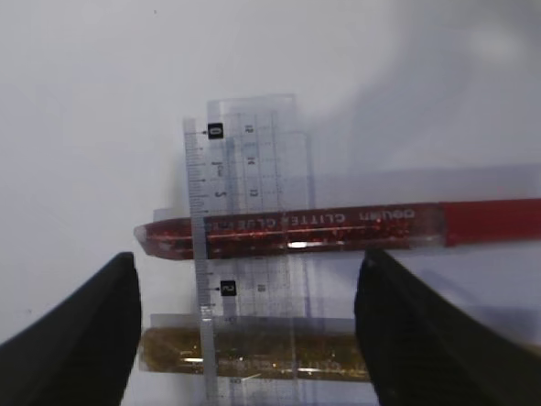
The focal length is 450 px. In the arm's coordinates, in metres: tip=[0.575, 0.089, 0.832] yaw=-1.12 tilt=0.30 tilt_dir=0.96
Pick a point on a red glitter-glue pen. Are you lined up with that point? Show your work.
Red glitter-glue pen: at (340, 227)
Spot straight below the gripper: (255, 236)
Offset right in the picture ≈ 0.026 m
Offset up in the picture ≈ 0.003 m
Picture right, in the arm's axes = (cos(yaw), sin(yaw)) = (cos(-1.12), sin(-1.12)) = (0.436, -0.900)
Picture up, in the arm's axes = (-sin(yaw), cos(yaw)) = (0.900, 0.436)
Move = offset right × picture right + offset up × picture up = 0.026 × (0.436, -0.900) + 0.003 × (0.900, 0.436) = (0.014, -0.022) m
Goal = tip + move = (0.575, 0.089) + (0.014, -0.022) = (0.589, 0.067) m
Distance to move = √(0.014² + (-0.022)²) = 0.026 m
Lined up (within 0.02 m)? 0.026 ≥ 0.02, so no
